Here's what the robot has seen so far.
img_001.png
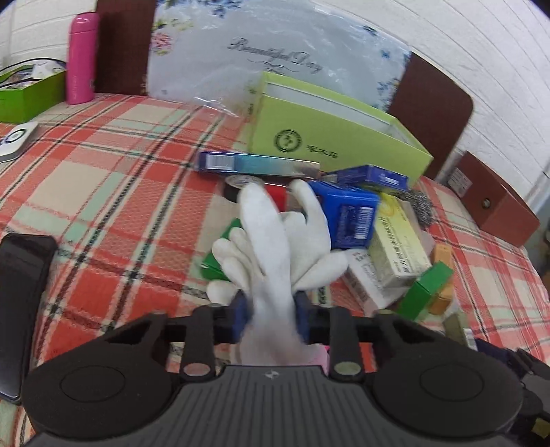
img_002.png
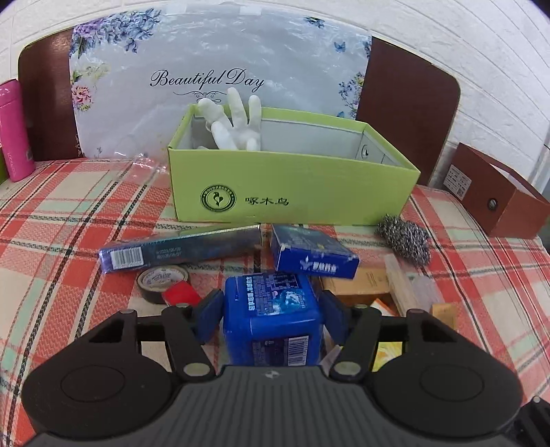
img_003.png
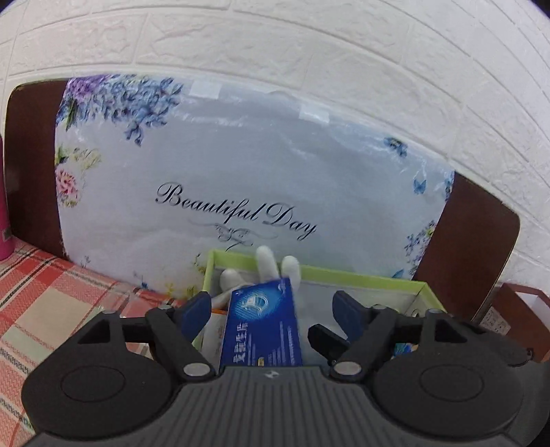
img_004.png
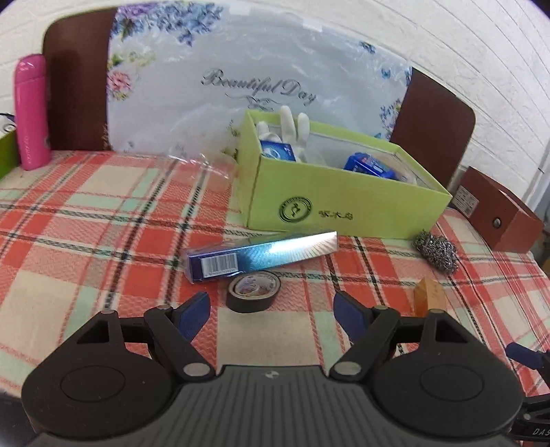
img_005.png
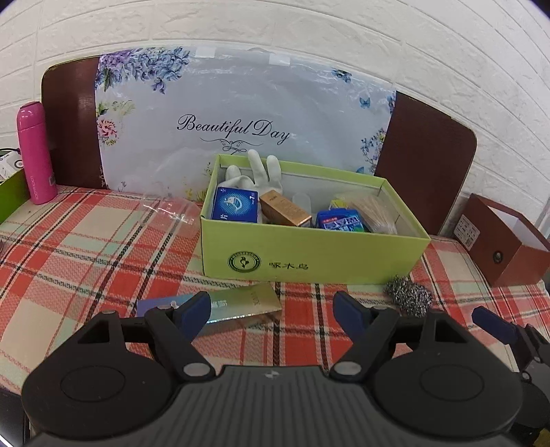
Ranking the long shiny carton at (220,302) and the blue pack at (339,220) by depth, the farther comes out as the blue pack.
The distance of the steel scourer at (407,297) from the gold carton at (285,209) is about 190 mm.
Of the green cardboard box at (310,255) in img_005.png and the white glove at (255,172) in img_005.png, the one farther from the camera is the white glove.
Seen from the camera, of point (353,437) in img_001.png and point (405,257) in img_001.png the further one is point (405,257) in img_001.png.
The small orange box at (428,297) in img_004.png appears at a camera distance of 226 mm.
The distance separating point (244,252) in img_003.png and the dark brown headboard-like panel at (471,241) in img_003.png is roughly 312 mm.
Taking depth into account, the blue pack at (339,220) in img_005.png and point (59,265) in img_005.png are 367 mm apart.
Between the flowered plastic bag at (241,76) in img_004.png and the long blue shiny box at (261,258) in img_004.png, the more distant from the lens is the flowered plastic bag.
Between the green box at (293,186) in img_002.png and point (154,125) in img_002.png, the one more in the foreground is the green box at (293,186) in img_002.png.
